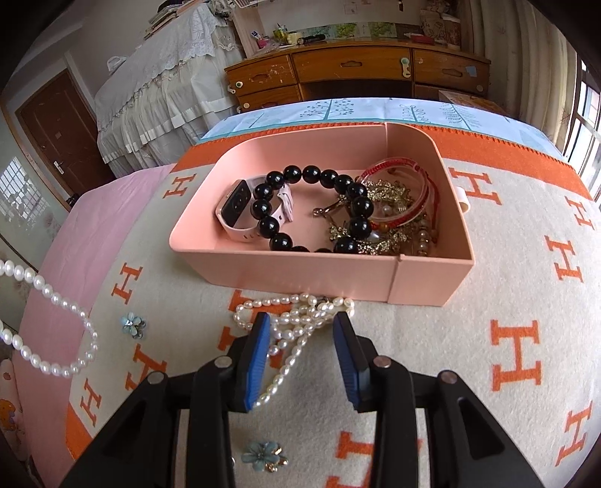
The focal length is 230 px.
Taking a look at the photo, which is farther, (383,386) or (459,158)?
(459,158)

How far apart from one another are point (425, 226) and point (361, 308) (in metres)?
0.070

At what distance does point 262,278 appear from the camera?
13.4cm

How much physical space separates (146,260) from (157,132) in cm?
134.9

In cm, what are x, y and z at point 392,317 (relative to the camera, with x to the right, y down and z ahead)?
(5.3, 3.4, 12.2)

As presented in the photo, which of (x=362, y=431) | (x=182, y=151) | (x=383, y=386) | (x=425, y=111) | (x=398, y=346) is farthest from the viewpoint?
(x=182, y=151)

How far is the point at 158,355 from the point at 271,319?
0.101 m

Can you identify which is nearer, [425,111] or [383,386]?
[383,386]

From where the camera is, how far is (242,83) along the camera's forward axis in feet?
2.751

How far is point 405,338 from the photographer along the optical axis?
0.373 feet

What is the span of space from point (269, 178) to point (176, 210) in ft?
0.474

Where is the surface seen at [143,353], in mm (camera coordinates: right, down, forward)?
(-131, 78, 146)

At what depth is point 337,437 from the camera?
0.303 ft

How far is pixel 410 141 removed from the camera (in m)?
0.148

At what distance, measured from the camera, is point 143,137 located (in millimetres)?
1070

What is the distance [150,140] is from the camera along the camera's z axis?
1.093 meters

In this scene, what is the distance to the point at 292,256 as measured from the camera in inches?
4.13

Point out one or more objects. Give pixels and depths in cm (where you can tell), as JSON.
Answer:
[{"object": "small-pearl necklace", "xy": [297, 323]}, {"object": "black bead bracelet", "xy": [312, 176]}, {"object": "H-patterned blanket", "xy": [488, 285], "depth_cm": 11.3}, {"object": "pink box", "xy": [301, 270], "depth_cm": 11.5}, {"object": "pink watch", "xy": [240, 210], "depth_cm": 19.5}]
